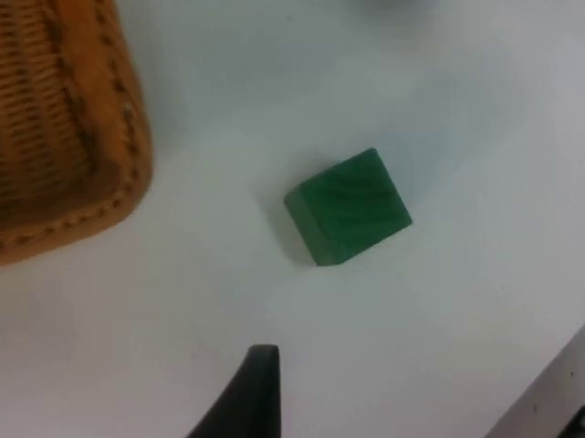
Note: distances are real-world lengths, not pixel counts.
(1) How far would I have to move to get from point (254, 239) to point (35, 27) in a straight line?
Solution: ~17.2 cm
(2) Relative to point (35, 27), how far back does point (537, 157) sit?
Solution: ~6.4 cm
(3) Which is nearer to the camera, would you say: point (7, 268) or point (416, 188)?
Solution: Point (7, 268)
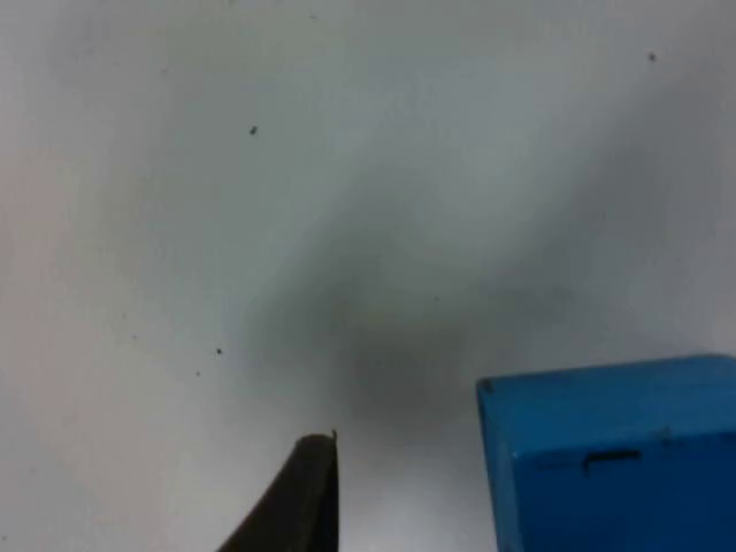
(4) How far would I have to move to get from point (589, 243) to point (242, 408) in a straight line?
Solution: ~8.1 cm
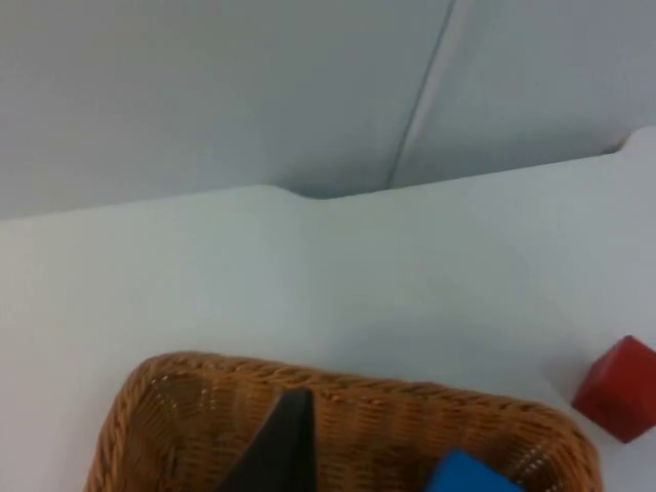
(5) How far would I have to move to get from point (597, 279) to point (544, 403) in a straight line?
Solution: ~14.3 cm
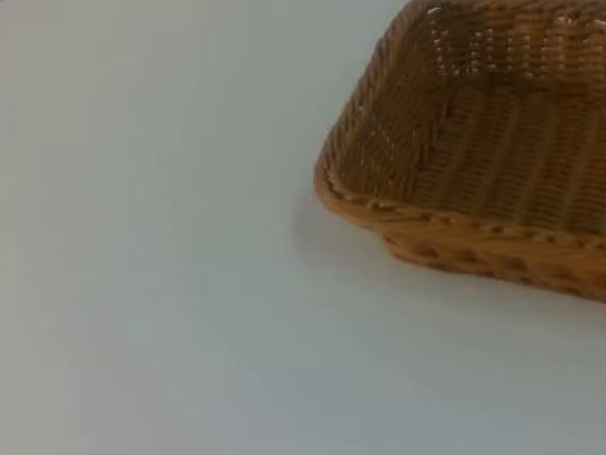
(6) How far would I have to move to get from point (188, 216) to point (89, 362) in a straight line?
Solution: ~11.2 cm
